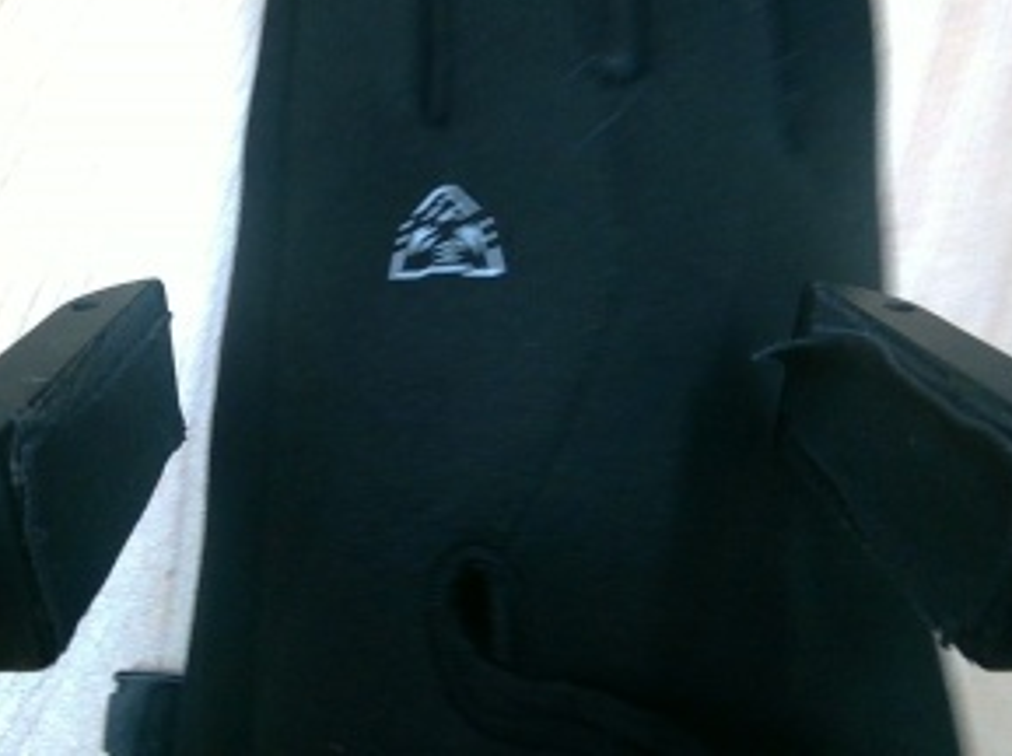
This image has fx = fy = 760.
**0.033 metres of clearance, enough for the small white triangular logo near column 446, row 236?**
Yes

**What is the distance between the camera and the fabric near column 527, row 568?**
0.097 metres

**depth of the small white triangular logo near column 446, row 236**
0.114 metres

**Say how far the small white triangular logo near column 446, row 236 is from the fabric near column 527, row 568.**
0.049 metres

